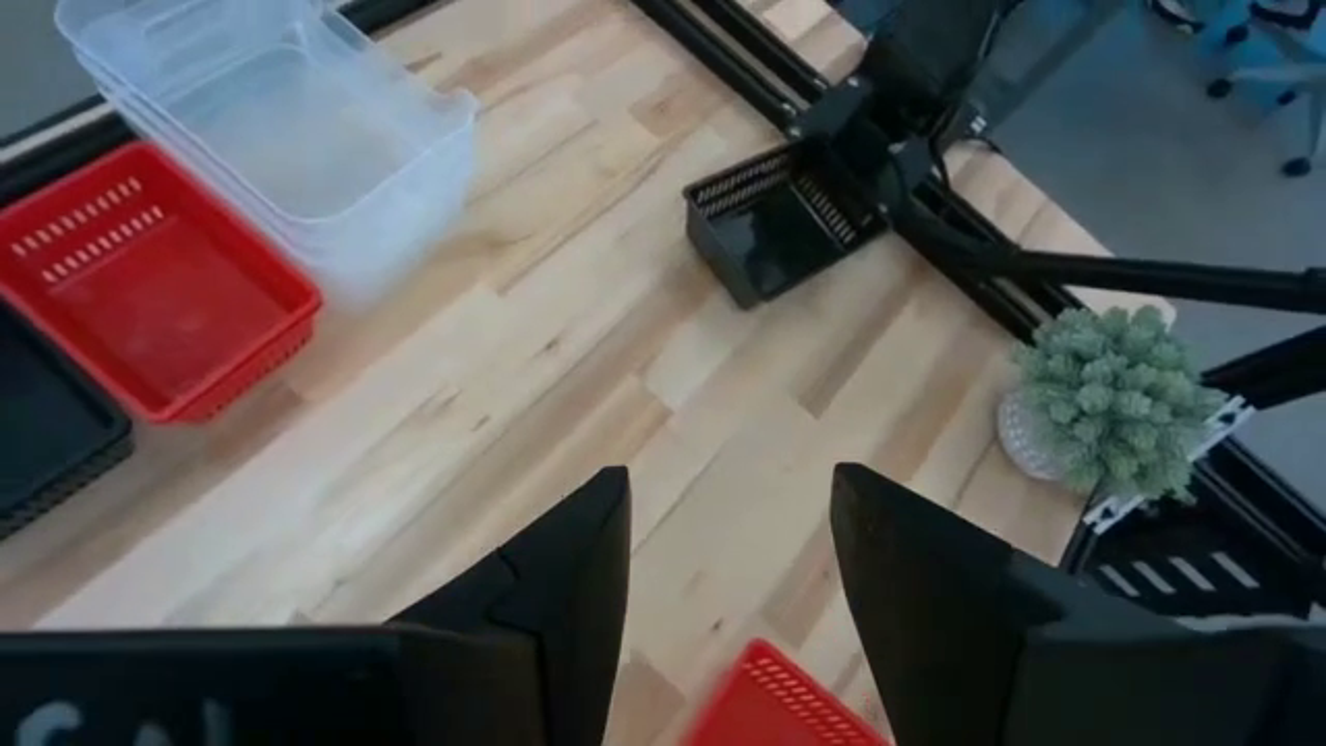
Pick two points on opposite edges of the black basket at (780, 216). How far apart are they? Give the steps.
Real size ≈ 11.2 cm
Edges: (747, 162), (812, 275)
Size in pixels = √((812 − 747)² + (275 − 162)²) = 130 px
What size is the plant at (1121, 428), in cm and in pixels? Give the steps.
Real size ≈ 14.1 cm
Edges: (1118, 310), (1124, 494)
Size in pixels = √((1124 − 1118)² + (494 − 310)²) = 184 px
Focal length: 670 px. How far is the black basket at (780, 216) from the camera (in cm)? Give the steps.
Depth = focal length × real size ÷ size in pixels = 670 × 11.2 ÷ 130 = 57.7 cm
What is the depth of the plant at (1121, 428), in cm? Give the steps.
Depth = focal length × real size ÷ size in pixels = 670 × 14.1 ÷ 184 = 51.3 cm
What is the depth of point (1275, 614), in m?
0.648
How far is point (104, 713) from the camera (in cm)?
3.7
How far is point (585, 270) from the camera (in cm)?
53.6
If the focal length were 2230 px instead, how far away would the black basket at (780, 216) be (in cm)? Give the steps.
Depth = focal length × real size ÷ size in pixels = 2230 × 11.2 ÷ 130 = 192.1 cm
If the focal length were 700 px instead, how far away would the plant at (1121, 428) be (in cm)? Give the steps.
Depth = focal length × real size ÷ size in pixels = 700 × 14.1 ÷ 184 = 53.6 cm
